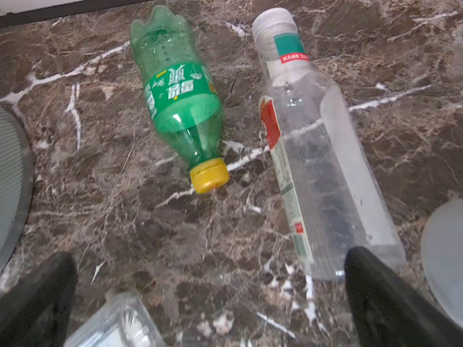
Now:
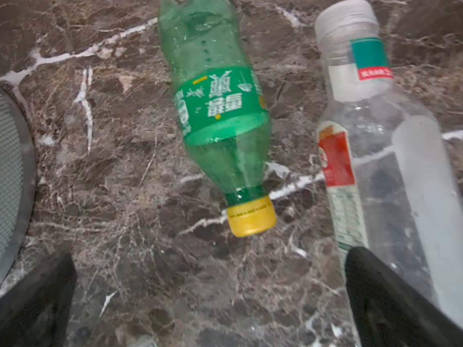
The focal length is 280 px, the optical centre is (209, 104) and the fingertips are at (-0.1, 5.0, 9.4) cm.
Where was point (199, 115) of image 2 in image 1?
[162, 99]
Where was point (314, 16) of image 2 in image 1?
[252, 25]
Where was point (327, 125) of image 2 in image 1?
[262, 99]
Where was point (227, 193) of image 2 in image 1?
[188, 158]
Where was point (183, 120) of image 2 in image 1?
[151, 106]
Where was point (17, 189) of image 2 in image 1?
[18, 186]
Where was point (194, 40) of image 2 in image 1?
[156, 46]
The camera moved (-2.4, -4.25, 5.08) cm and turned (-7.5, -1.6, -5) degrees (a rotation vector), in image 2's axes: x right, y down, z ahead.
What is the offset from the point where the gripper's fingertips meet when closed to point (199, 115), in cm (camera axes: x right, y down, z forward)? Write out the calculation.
Same point in image 1: (162, 99)
Lens distortion: small
With the camera's turn undone = (162, 99) rotated by (7.5, 1.6, 5) degrees = (172, 58)
Shift in y = 58 - 115 = -57 px
Pixels from centre = 58 - 104 = -46 px
Depth = (focal length * move down - pixels from centre * move ahead) / shift = (280 * (-4.25) - (-46) * 5.08) / (-57) = (-1190 - (-233.68)) / (-57) = -956.32 / (-57) = 16.8 cm
Right of the camera = (x - centre x) * depth / focal length = (199 - 209) * 16.8 / 280 = -0.6 cm
Down from the camera = (y - centre y) * depth / focal length = (115 - 104) * 16.8 / 280 = 0.7 cm
Offset = (right, down, depth) - fingertips = (-0.6, 0.7, 16.8) - (-0.1, 5.0, 9.4) = (-0.5, -4.3, 7.4) cm
Between the fingers? no
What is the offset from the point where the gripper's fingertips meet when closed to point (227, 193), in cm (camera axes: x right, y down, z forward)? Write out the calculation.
Same point in image 1: (188, 158)
Lens distortion: small
With the camera's turn undone = (188, 158) rotated by (7.5, 1.6, 5) degrees = (193, 119)
Shift in y = 119 - 193 = -74 px
Pixels from centre = 119 - 104 = 15 px
Depth = (focal length * move down - pixels from centre * move ahead) / shift = (280 * (-4.25) - 15 * 5.08) / (-74) = (-1190 - 76.2) / (-74) = -1266.2 / (-74) = 17.1 cm
Right of the camera ~ 1.1 cm
Down from the camera ~ 5.1 cm
Offset = (right, down, depth) - fingertips = (1.1, 5.1, 17.1) - (-0.1, 5.0, 9.4) = (1.2, 0.1, 7.7) cm
Between the fingers? no
